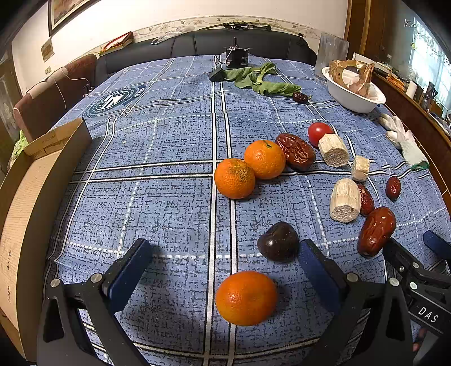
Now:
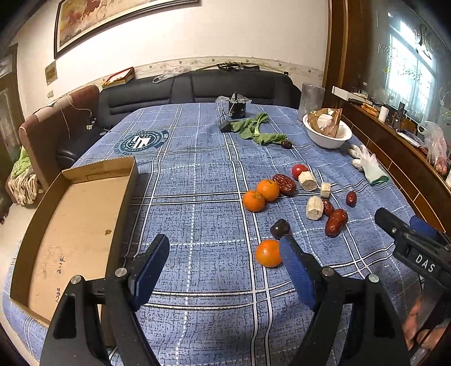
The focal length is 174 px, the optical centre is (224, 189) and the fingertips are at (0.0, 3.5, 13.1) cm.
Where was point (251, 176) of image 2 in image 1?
[239, 135]
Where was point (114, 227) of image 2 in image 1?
[29, 217]
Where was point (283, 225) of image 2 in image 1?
[284, 237]
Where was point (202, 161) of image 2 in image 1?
[171, 115]
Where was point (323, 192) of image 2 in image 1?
[358, 173]
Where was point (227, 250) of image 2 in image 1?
[169, 274]
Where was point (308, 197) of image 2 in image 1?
[334, 178]
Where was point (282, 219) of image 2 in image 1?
[285, 219]
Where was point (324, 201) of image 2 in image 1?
[361, 189]
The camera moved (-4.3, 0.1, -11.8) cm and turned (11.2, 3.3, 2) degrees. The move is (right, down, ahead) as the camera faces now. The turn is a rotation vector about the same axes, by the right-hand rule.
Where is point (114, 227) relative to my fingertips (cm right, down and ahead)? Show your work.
Same point in image 1: (29, 217)
Lens distortion: too large to triangulate
Depth by eye ≈ 17.1 cm
Right of the camera ≈ -12.9 cm
Down from the camera ≈ 4.5 cm
From the fingertips = (right, down, depth) - fingertips = (-12.9, 4.5, 17.1) - (0.0, 3.5, 13.1) = (-12.9, 1.0, 4.0) cm
Would the fingertips close on that exact spot? no
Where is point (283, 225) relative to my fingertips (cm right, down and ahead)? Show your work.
Same point in image 1: (284, 237)
Lens distortion: small
With the camera's turn undone = (284, 237) rotated by (-11.2, -3.3, -2) degrees = (279, 273)
Parallax in y = 273 - 225 = 48 px
Pixels from centre = 273 - 189 = 84 px
Depth = (focal length · move down - pixels from centre · move ahead) / parallax = (174 · 0.1 - 84 · (-11.8)) / 48 = (17.4 - (-991.2)) / 48 = 1008.6 / 48 = 21.0 cm
Right of the camera ≈ 7.5 cm
Down from the camera ≈ 4.6 cm
From the fingertips = (right, down, depth) - fingertips = (7.5, 4.6, 21.0) - (0.0, 3.5, 13.1) = (7.5, 1.1, 7.9) cm
Would the fingertips close on that exact spot? no
